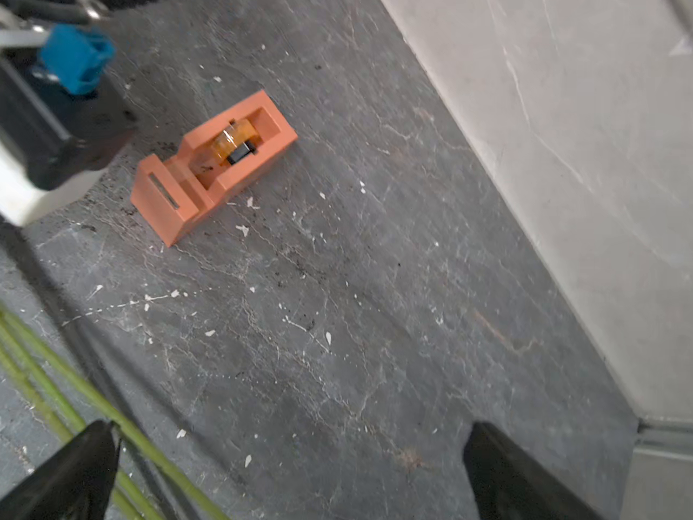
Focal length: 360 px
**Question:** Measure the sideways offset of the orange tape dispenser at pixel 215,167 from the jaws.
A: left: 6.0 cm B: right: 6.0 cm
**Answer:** A

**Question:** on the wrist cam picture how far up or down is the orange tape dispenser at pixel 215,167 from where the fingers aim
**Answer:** Up: 1.3 cm

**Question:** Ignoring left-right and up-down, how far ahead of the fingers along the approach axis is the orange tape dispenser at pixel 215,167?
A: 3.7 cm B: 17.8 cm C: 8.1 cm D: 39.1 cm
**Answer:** B

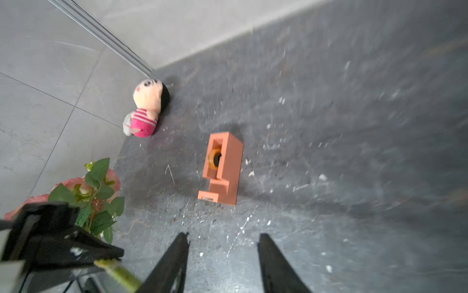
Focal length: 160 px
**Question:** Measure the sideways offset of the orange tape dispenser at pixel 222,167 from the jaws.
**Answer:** Left: 0.7 cm

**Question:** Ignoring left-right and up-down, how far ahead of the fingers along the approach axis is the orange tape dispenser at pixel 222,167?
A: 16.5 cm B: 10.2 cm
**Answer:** A

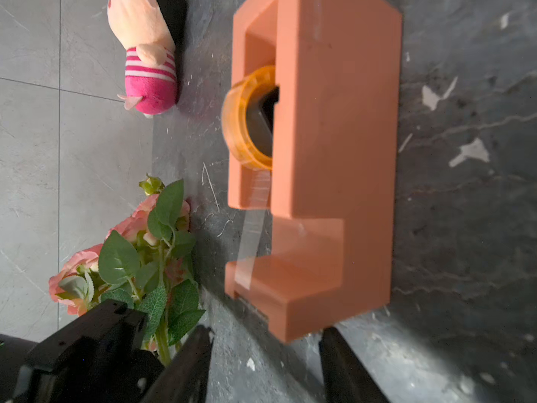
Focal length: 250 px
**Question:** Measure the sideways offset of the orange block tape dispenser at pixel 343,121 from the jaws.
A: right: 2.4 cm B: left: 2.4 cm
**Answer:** A

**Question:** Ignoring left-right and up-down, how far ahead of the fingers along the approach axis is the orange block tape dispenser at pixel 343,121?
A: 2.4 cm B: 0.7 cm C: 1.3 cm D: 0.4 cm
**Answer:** A

